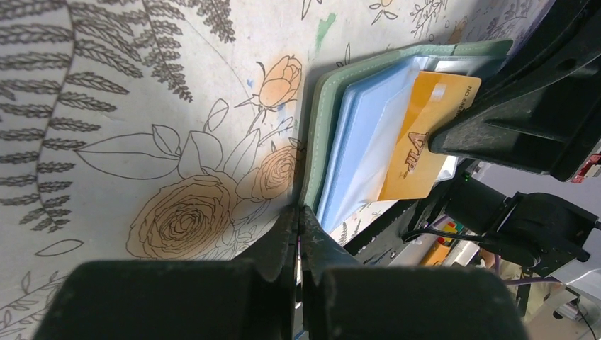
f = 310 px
In camera coordinates, the card at pixel [443, 93] has a depth of 17 centimeters.
Measured against the claw, the card at pixel [443, 93] lies right.
